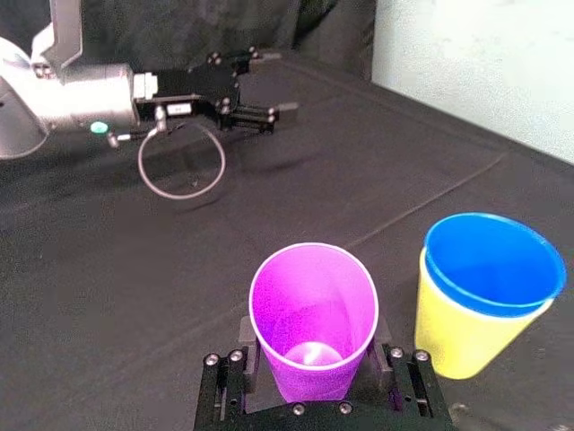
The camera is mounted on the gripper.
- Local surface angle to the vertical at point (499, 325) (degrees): 6 deg
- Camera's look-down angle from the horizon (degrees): 41 deg
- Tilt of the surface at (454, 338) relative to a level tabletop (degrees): 82 deg
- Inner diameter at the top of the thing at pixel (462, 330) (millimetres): 58 millimeters
